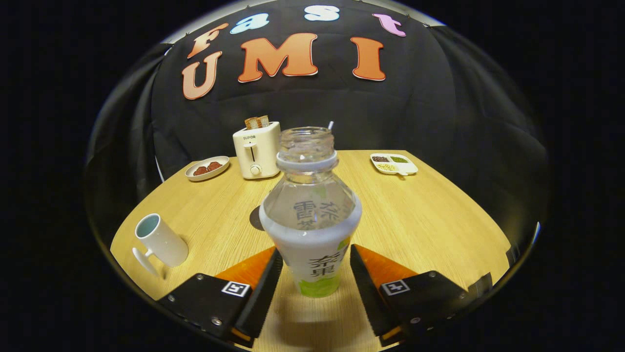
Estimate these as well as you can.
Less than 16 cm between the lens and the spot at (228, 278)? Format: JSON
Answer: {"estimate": true}
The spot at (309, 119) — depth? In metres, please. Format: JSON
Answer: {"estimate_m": 0.591}
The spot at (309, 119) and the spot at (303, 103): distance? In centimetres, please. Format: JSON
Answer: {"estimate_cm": 7.6}
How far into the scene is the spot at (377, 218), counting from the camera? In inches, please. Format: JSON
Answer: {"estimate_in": 10.7}
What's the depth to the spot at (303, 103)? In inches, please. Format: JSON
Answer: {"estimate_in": 21.9}
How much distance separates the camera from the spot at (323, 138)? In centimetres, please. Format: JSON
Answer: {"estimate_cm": 7.8}
